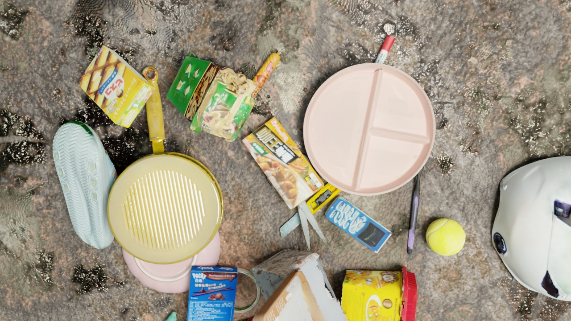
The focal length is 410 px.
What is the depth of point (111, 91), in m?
0.70
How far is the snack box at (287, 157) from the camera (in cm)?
73.4
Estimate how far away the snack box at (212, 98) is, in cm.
69.9
